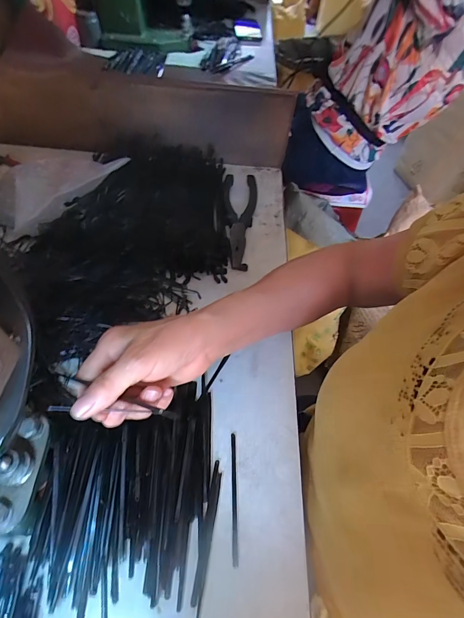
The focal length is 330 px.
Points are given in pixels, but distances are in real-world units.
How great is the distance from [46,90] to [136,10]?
0.493 metres

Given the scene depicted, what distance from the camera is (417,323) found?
0.754 ft

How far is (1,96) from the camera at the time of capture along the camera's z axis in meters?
0.482

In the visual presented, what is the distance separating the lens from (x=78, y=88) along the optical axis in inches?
18.59

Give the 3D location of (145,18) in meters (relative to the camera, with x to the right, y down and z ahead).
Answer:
(-0.207, -0.698, 0.798)

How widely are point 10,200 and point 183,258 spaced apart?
0.213 m

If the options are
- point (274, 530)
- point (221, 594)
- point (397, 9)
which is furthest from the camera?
point (397, 9)

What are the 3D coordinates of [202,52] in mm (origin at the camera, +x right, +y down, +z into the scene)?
(-71, -619, 801)

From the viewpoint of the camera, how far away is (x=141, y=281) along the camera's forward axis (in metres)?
0.401

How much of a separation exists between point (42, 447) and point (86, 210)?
249 mm

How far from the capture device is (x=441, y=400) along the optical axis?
18.9cm

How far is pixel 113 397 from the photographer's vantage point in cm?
23.9

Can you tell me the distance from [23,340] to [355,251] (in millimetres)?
306

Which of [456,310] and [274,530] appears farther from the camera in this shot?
[274,530]

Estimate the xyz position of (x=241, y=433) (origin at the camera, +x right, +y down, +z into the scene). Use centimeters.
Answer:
(0.9, 11.8, 31.4)

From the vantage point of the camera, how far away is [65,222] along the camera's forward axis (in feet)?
1.256

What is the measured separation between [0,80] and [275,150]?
0.408 metres

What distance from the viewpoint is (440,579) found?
0.169 meters

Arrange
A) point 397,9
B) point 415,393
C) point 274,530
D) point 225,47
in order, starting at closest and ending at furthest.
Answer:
point 415,393 < point 274,530 < point 397,9 < point 225,47

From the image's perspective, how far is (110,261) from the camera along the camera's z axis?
389 mm

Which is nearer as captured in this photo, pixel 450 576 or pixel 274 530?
pixel 450 576

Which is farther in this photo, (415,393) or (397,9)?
(397,9)

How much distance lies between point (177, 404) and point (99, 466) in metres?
0.080
